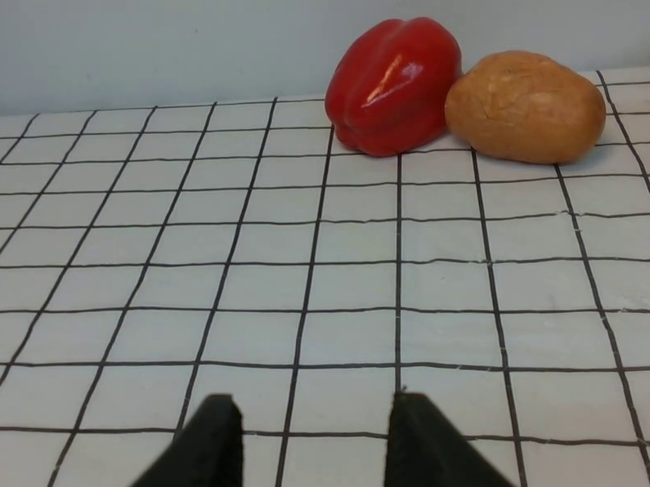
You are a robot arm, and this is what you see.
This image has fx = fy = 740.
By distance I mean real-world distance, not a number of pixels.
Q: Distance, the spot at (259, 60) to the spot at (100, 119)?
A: ~13.2 centimetres
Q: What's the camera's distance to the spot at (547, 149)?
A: Around 43.9 centimetres.
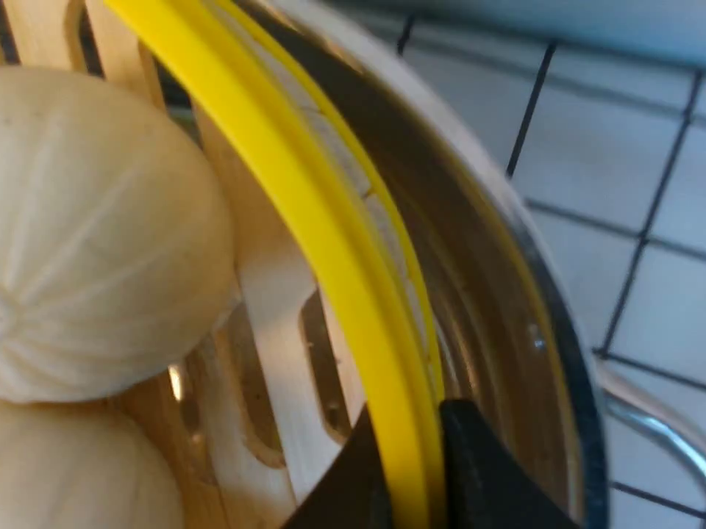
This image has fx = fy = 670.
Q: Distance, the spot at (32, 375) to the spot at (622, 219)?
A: ~17.7 centimetres
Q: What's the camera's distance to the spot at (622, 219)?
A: Around 21.7 centimetres.
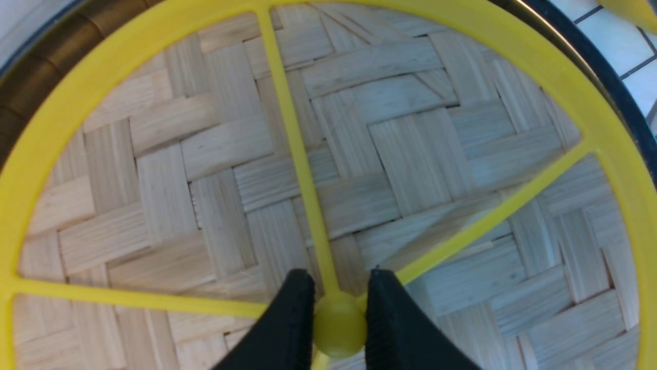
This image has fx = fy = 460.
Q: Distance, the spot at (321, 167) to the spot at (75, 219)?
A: ~6.5 centimetres
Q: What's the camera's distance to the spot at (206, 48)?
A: Around 12.7 centimetres.
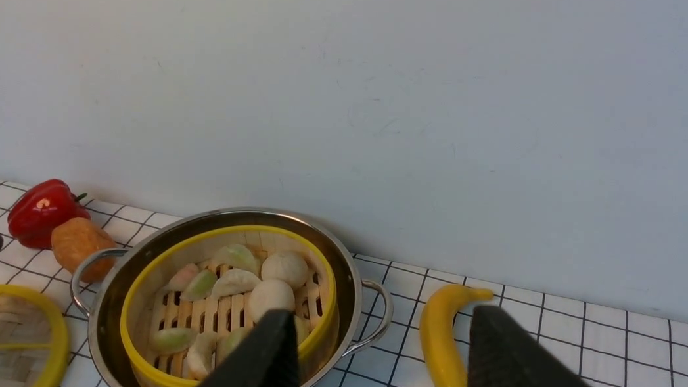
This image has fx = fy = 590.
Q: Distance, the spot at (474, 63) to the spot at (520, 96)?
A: ~5.6 centimetres
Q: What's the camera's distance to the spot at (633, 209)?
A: Around 61.1 centimetres.
